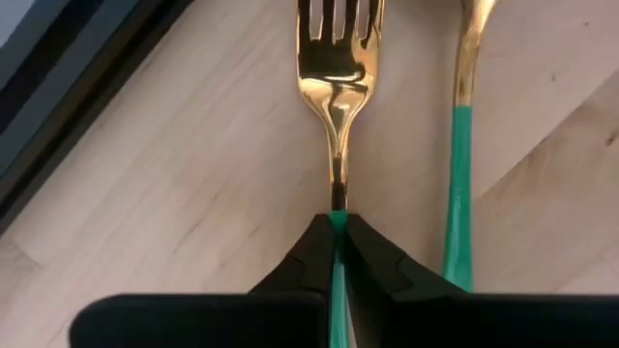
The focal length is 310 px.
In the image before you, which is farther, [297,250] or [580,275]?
[580,275]

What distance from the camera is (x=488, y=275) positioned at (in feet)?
0.34

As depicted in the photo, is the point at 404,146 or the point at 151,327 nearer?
the point at 151,327

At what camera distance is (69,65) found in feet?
0.28

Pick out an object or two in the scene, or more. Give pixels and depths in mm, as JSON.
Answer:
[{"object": "teal handle", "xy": [338, 224], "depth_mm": 96}]

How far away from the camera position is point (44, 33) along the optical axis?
0.08m

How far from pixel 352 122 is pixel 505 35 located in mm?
49

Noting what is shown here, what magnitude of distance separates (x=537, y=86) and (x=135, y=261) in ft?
0.45

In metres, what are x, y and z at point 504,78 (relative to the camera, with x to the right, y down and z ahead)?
(0.056, -0.029, 0.090)

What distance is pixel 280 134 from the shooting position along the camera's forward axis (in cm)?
9.5

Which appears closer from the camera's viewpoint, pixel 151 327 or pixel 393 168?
pixel 151 327

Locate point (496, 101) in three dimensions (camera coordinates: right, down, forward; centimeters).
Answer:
(5.4, -2.2, 9.2)

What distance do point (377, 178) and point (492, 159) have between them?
0.04 meters

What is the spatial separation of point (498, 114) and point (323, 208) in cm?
6.0

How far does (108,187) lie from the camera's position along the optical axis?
9.9 centimetres

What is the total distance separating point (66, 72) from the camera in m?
0.09

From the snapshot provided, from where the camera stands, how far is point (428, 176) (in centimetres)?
9.7

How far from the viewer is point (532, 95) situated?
0.09 metres
